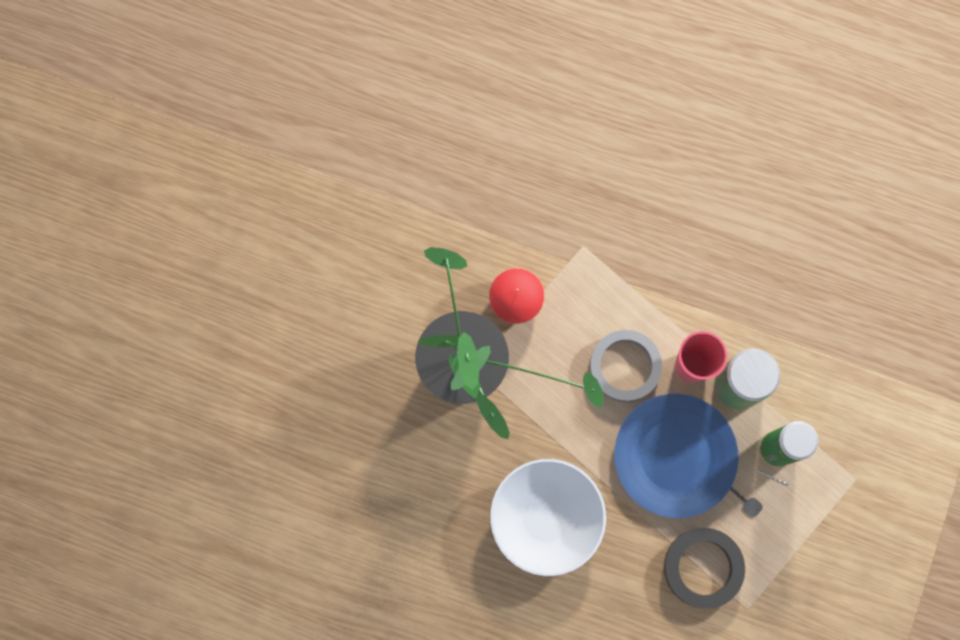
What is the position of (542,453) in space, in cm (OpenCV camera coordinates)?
(9.1, 19.5, 191.2)

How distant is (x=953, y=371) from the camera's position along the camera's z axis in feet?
9.223

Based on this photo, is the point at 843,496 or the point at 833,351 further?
the point at 833,351

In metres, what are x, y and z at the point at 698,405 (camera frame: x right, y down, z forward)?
(0.319, 0.125, 1.909)

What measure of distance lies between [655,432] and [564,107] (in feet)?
3.912

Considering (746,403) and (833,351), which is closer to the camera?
(746,403)

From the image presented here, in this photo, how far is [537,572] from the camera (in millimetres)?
1835

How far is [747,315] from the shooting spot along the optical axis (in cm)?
283.3

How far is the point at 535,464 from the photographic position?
1.867 meters

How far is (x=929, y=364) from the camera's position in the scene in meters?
2.814

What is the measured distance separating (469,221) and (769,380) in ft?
3.846

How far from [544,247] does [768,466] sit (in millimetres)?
1059

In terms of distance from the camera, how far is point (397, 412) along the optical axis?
6.309ft

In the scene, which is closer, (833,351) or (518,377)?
(518,377)

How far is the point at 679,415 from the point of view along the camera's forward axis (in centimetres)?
191.4

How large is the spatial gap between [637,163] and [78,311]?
4.522 feet

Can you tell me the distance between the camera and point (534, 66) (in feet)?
9.631
